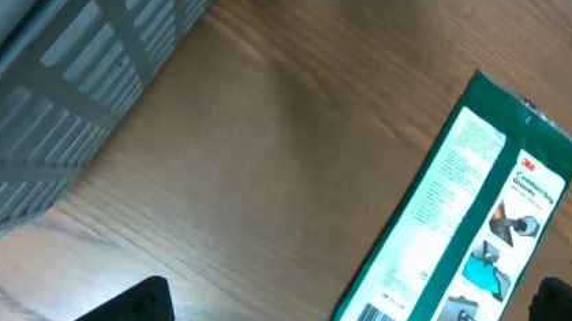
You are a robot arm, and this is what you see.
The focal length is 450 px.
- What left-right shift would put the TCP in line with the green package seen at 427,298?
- 63 mm to the right
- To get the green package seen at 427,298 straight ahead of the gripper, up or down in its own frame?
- down
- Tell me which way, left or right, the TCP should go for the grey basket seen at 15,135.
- left
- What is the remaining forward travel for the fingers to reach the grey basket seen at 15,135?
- 68 mm
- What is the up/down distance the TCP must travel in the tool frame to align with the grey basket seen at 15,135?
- 7 mm up
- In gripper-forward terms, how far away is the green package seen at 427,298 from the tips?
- 209 mm
